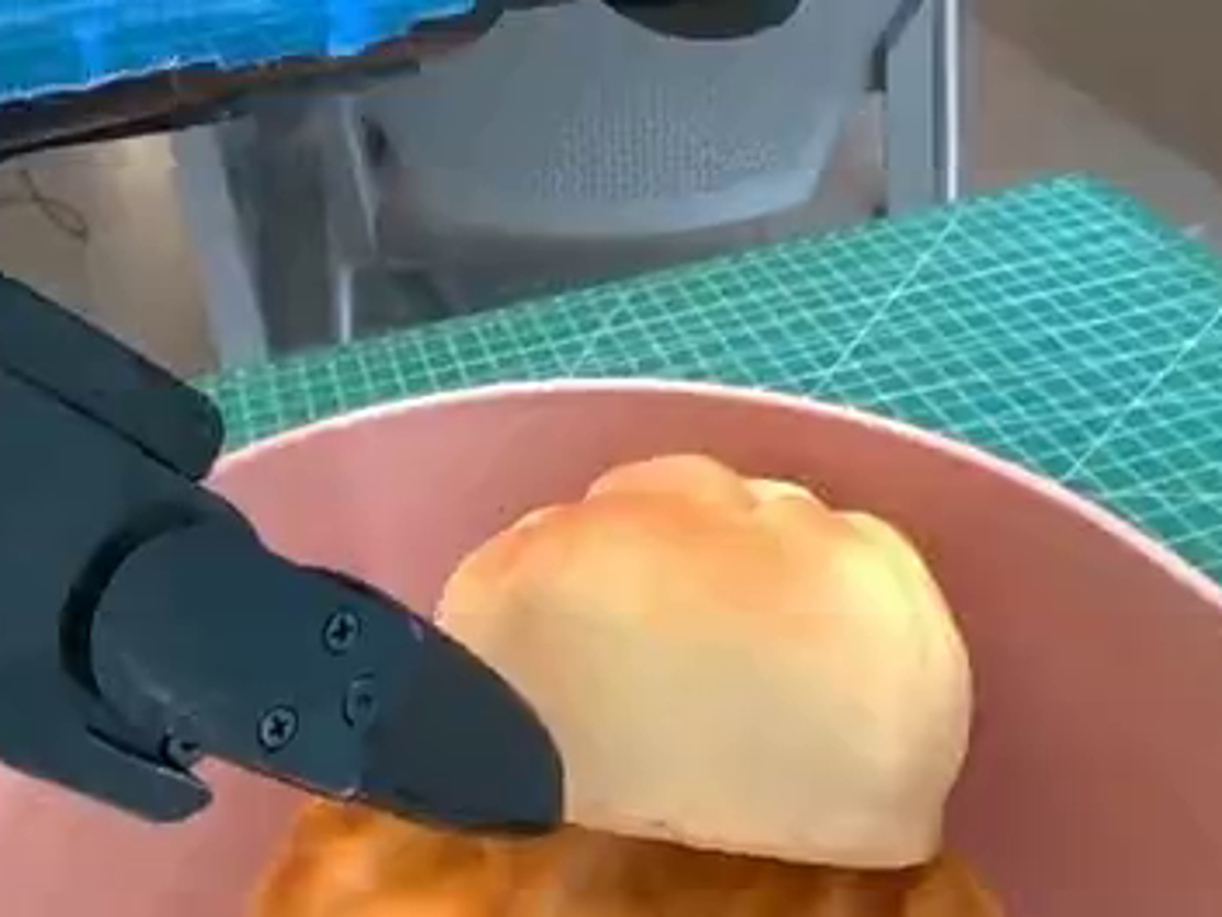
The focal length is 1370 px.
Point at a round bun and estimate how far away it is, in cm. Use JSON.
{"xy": [737, 651], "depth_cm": 16.8}
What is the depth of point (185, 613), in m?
0.108
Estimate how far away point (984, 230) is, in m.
0.457
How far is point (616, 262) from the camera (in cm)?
108.1
